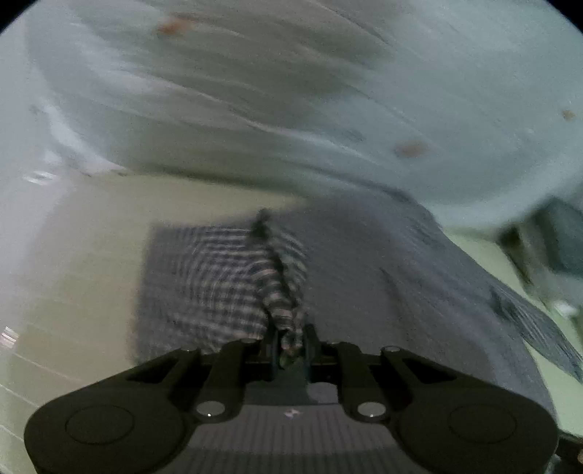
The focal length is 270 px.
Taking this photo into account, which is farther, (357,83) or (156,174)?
(156,174)

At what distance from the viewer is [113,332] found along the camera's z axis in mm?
245

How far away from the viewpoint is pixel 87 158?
43.6 cm

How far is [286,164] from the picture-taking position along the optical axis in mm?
472

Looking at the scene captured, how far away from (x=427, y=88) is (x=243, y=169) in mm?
362

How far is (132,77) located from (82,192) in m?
0.236

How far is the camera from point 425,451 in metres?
0.041

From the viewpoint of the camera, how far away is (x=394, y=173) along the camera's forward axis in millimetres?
488

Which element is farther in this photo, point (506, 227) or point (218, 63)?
point (506, 227)

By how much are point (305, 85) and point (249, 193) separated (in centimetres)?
22.6

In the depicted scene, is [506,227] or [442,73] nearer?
[442,73]

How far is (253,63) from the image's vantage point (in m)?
0.326

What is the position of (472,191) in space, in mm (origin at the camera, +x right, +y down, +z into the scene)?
(416, -161, 516)

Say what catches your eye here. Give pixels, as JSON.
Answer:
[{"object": "pinched fabric", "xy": [280, 291]}]

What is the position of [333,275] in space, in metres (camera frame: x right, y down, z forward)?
(0.052, 0.020, 0.359)

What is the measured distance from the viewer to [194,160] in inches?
18.44

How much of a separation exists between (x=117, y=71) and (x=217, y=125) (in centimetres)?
23.8

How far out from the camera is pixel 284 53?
30.7 centimetres
